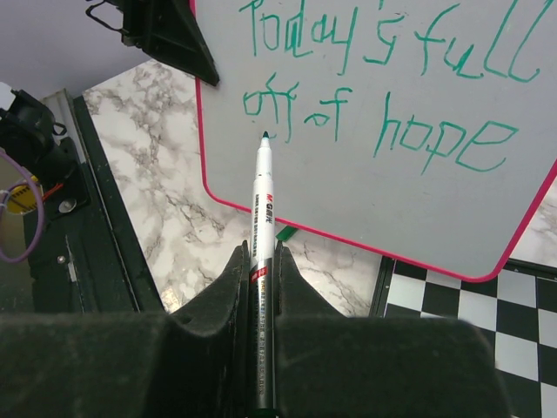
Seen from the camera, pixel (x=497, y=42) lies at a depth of 0.24 metres.
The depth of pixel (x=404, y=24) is 0.26 metres.
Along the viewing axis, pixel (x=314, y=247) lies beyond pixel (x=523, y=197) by 0.16 metres.
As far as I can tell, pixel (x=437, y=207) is 0.32 metres from the camera.
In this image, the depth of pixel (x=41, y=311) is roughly 0.46 metres.
